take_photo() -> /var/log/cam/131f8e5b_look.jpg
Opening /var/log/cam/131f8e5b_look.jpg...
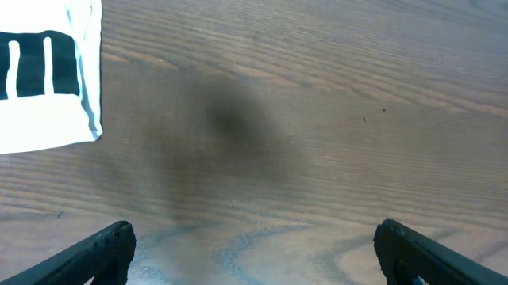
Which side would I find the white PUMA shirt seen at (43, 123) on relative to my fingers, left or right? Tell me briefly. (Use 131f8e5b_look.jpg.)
It's left for the white PUMA shirt seen at (43, 123).
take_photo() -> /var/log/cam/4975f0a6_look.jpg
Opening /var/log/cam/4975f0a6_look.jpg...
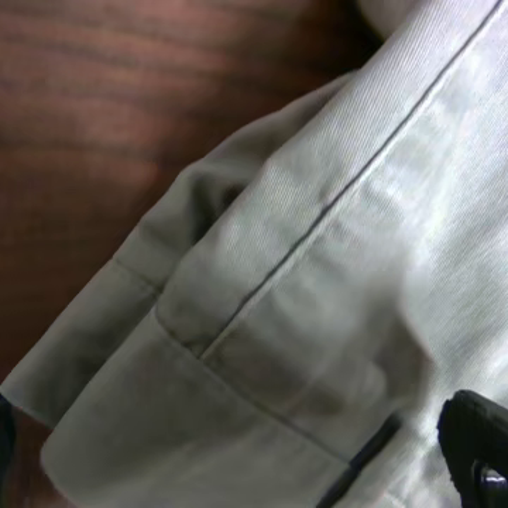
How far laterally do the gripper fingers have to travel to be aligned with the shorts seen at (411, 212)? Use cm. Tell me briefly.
Looks like 3 cm right.
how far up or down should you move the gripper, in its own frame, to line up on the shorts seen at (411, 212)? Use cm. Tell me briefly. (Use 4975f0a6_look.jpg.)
Jog 4 cm up.
